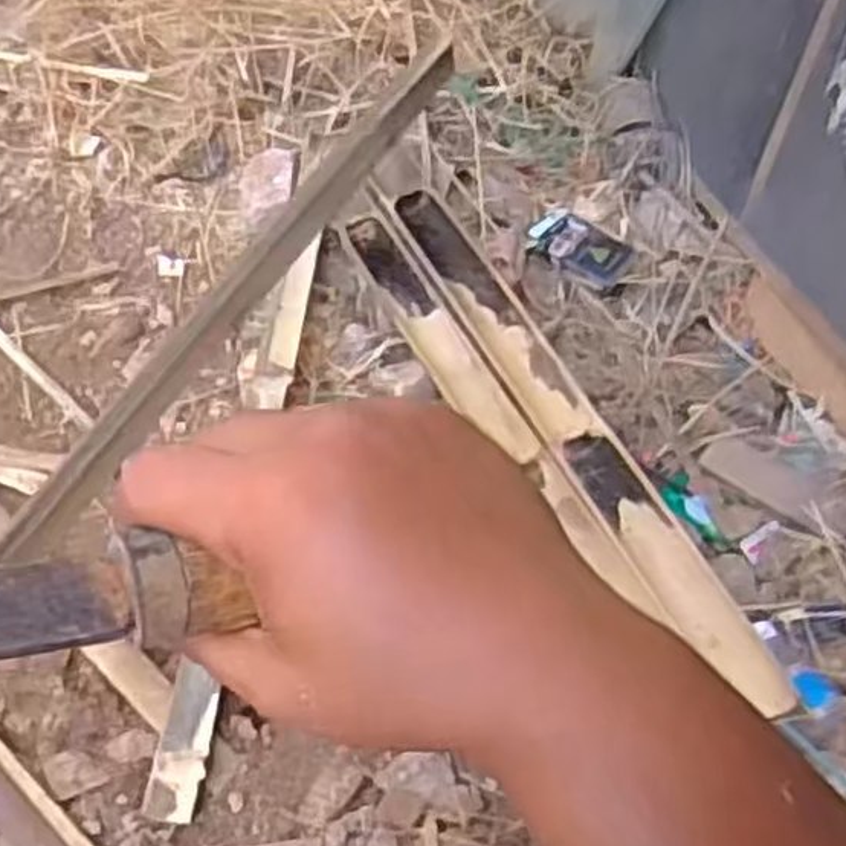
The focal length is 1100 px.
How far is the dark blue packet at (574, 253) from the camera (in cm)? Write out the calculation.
Edge pixels: (534, 223), (626, 278)
True size ≈ 11.1 cm
Size in pixels = sqrt((626 - 534)^2 + (278 - 223)^2) = 107 px
Distance = focal length * true size / size in pixels = 1100 * 11.1 / 107 = 114.1 cm
